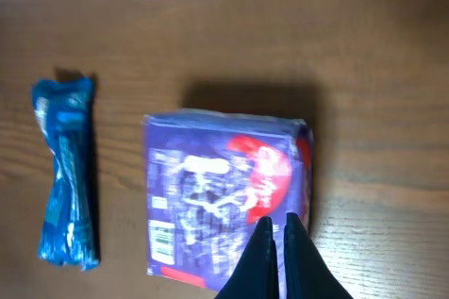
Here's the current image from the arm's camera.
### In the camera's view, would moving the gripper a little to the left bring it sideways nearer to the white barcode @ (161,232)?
yes

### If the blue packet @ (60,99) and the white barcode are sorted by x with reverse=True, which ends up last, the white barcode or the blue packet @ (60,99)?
the blue packet

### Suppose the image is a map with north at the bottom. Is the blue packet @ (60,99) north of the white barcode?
no

